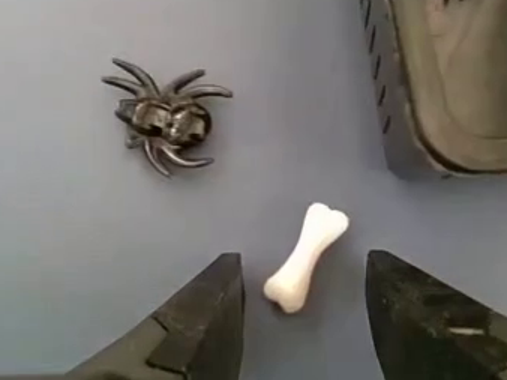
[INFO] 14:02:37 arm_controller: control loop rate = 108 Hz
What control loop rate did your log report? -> 108 Hz
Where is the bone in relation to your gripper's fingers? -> The bone is between the two fingers of your gripper.
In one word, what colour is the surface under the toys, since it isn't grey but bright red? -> Grey
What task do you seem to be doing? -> Picking up a toy bone
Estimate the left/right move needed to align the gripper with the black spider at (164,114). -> 0.032 m left, more or less.
